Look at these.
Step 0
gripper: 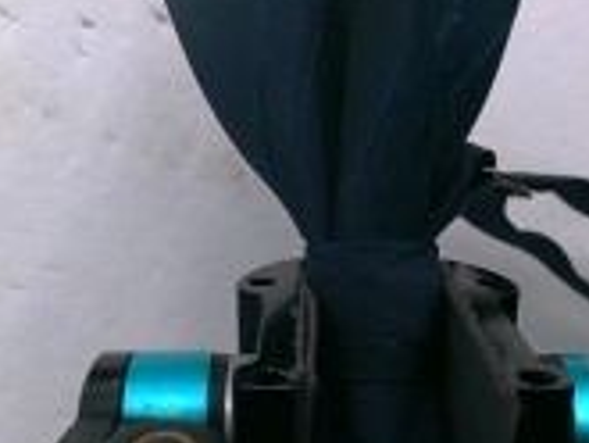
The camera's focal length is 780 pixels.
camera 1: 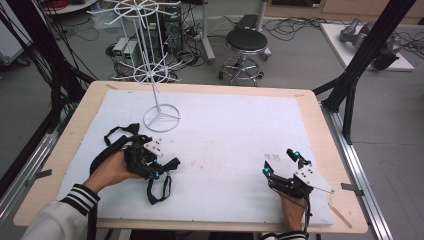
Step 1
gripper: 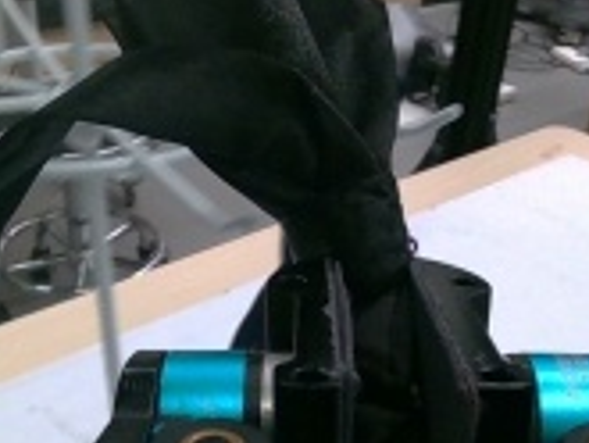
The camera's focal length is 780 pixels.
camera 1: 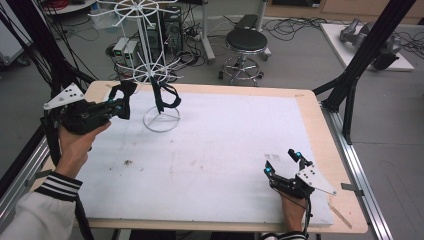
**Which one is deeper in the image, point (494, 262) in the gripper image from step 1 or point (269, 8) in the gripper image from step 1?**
Point (494, 262) in the gripper image from step 1 is deeper.

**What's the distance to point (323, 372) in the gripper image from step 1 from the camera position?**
Maybe 75 mm.

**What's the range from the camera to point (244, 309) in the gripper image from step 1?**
Roughly 483 mm from the viewpoint.

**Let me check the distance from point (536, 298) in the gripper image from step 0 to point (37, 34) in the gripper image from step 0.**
Estimated: 107 mm.

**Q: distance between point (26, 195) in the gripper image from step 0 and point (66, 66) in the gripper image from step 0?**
That's roughly 26 mm.

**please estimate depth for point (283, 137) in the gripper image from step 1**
Roughly 94 mm.

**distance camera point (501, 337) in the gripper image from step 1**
Point (501, 337) in the gripper image from step 1 sits about 475 mm away.

